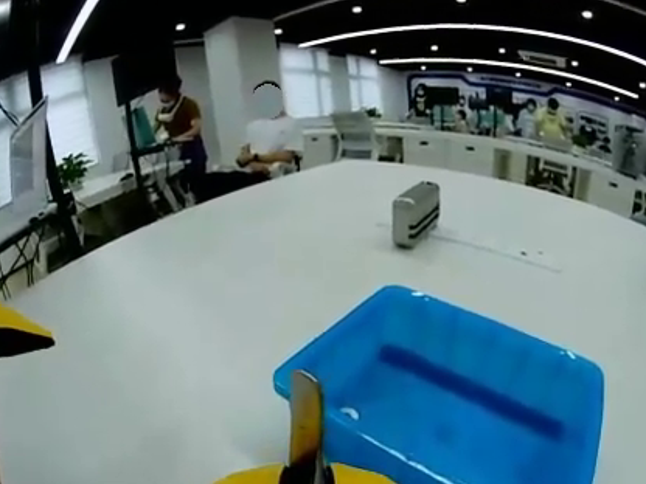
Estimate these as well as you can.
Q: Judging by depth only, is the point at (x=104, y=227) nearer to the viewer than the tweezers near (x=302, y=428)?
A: No
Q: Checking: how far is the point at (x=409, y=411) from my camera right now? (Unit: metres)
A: I'd say 0.184 metres.
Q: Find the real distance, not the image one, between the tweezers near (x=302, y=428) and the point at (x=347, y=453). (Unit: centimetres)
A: Around 8.8 centimetres, point to point.
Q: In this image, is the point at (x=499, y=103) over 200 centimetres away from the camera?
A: Yes
